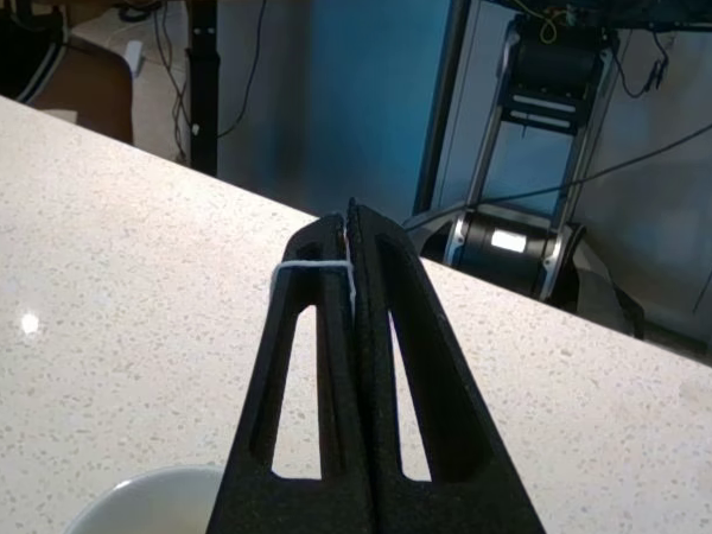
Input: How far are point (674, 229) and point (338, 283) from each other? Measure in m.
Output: 1.561m
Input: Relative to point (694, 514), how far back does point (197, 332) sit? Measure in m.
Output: 0.070m
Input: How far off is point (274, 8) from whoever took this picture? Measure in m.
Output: 1.724m
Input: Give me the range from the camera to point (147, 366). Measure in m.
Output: 0.436m
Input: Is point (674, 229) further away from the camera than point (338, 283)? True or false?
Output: true
